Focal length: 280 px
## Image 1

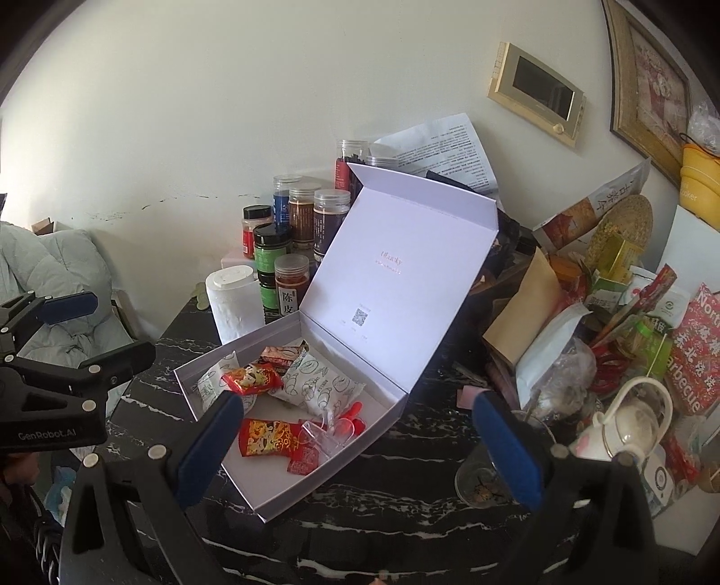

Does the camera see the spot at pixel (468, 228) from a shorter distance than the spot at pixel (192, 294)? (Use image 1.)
Yes.

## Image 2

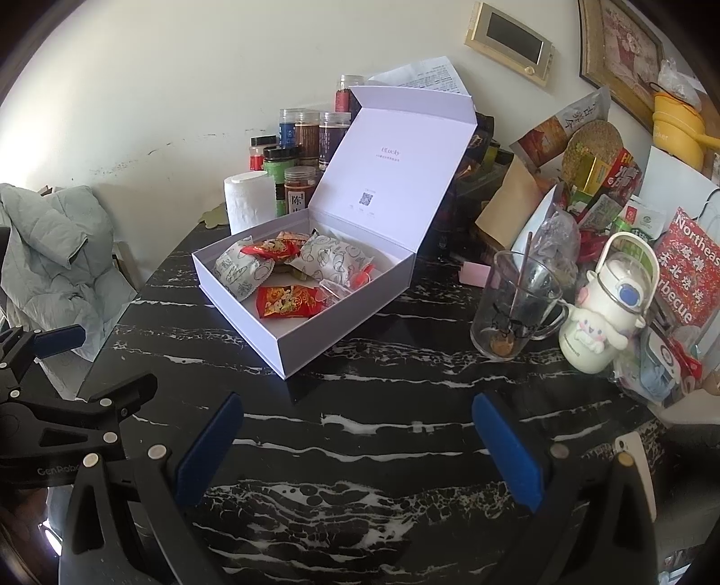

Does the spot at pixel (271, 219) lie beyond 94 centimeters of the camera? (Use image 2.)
No.

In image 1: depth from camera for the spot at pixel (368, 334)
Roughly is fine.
36 centimeters.

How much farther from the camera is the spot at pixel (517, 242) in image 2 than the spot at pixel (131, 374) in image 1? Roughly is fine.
26 centimeters.

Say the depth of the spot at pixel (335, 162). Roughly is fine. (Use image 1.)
49 centimeters.

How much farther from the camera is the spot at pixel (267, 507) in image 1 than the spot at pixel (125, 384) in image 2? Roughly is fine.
10 centimeters.

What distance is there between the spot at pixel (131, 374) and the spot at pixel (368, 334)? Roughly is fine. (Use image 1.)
29 centimeters.

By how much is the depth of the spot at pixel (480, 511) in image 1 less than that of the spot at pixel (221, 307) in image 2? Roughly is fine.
9 centimeters.

